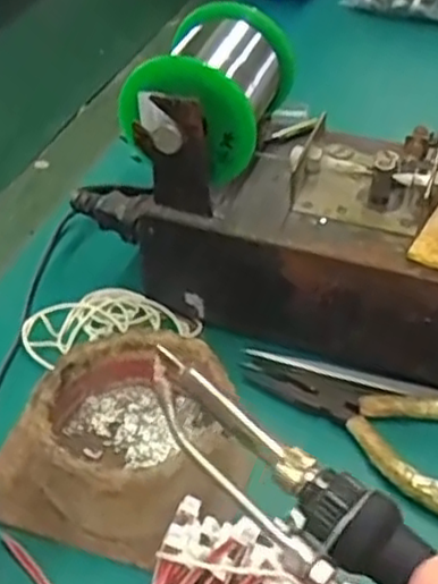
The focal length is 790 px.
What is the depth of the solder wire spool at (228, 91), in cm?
40.4
